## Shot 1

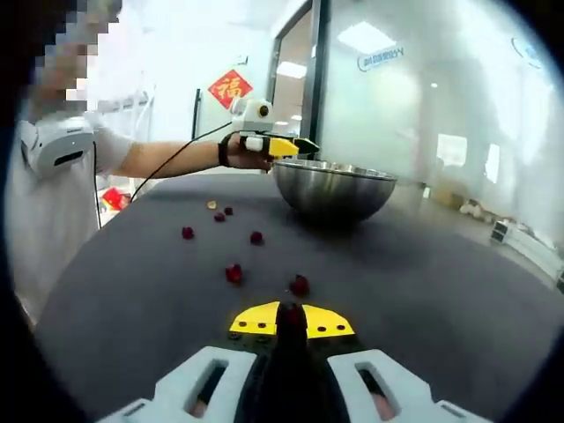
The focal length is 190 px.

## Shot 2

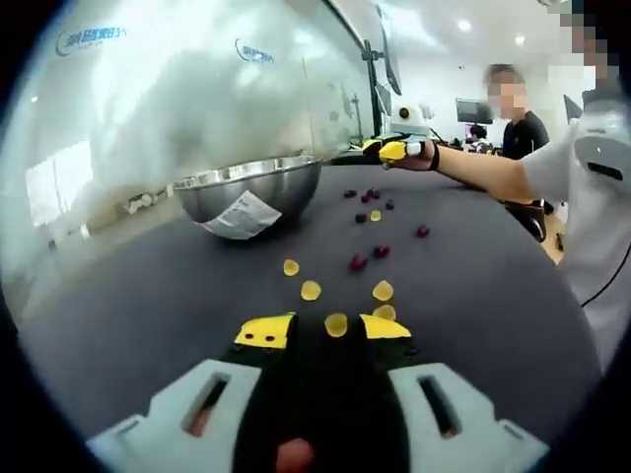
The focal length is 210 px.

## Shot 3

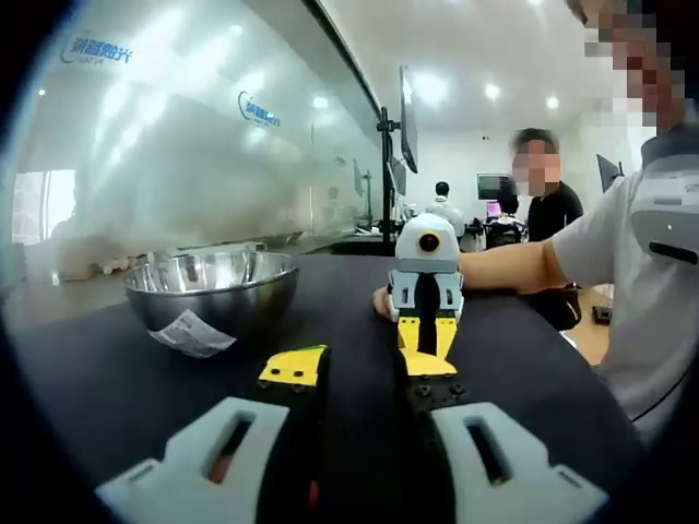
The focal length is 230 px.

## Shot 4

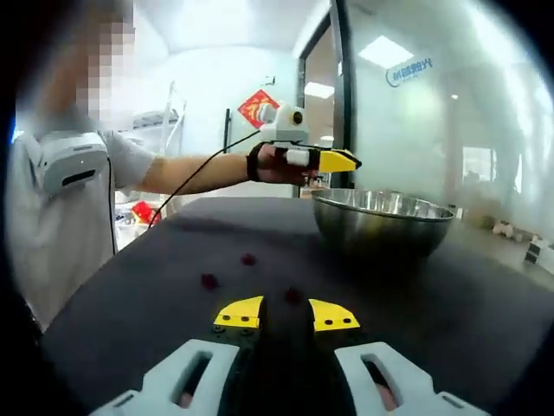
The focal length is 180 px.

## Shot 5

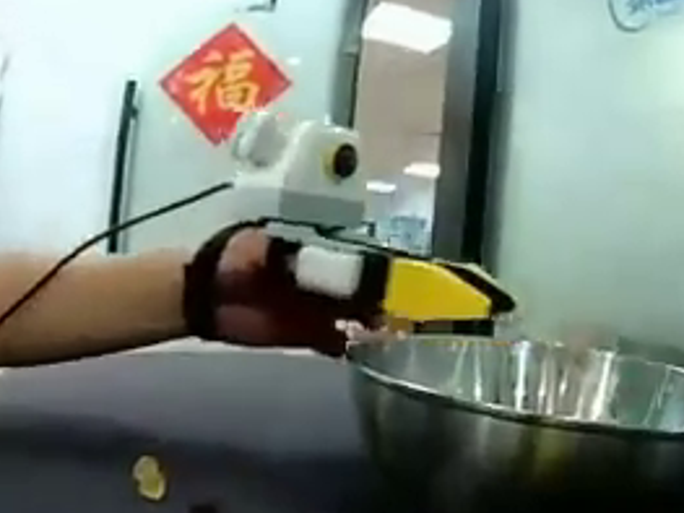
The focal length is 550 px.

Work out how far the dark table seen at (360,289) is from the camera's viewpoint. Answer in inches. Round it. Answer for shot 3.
17
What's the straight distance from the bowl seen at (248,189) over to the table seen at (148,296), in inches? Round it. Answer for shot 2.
6
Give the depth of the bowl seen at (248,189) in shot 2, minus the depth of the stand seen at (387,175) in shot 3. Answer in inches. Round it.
-36
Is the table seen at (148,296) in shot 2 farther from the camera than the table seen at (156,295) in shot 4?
yes
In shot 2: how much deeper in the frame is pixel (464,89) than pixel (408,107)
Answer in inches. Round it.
85
